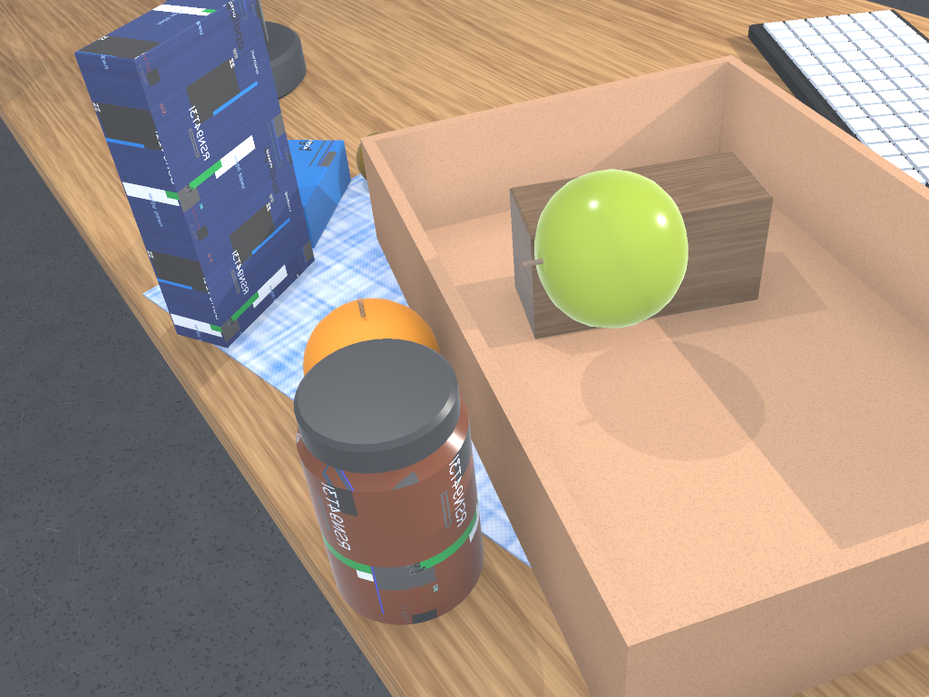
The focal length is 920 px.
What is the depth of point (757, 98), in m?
0.59
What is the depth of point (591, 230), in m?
0.41
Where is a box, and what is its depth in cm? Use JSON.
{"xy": [202, 160], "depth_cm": 48.7}
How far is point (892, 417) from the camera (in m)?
0.45
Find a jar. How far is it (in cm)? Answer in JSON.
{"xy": [392, 478], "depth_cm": 33.1}
